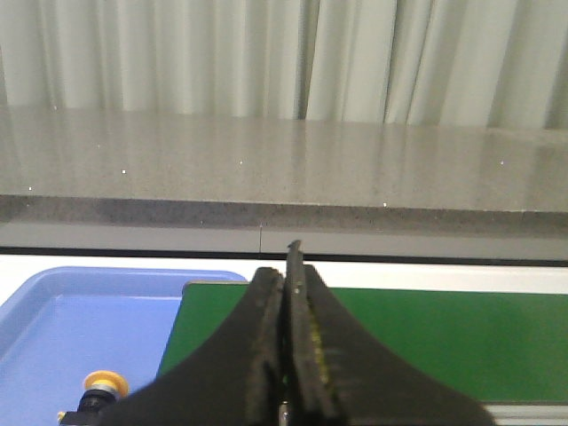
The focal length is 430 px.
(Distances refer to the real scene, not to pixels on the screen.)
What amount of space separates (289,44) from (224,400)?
3.655 feet

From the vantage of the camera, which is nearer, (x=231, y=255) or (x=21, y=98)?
(x=231, y=255)

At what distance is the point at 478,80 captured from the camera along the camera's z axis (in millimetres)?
1155

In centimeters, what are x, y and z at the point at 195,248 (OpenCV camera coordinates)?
(-13.2, 8.1, 64.3)

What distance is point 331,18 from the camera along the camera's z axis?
1.082 m

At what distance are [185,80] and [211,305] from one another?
81.6 centimetres

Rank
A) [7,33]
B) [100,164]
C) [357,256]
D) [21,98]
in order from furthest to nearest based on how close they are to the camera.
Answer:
1. [21,98]
2. [7,33]
3. [100,164]
4. [357,256]

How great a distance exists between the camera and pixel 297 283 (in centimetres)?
10.4

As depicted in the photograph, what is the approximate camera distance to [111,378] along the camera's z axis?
37.9cm

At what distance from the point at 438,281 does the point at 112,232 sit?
46.6cm

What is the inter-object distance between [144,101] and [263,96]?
319 millimetres

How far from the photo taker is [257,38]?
1101 millimetres

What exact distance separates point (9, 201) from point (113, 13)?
0.653 metres

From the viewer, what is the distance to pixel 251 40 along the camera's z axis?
109.3 cm

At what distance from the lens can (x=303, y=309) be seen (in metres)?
0.091

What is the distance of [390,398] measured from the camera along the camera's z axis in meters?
0.061

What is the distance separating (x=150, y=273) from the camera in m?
0.539

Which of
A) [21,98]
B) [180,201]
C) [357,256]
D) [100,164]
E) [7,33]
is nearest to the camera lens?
[180,201]

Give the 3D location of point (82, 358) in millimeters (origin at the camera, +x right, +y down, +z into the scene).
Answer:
(-205, 166, 443)

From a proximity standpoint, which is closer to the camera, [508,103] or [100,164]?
[100,164]

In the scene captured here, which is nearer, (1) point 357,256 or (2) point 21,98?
(1) point 357,256

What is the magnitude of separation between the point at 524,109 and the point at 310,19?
63.6 cm

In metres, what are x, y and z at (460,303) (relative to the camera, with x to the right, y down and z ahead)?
(0.178, 0.111, 0.444)
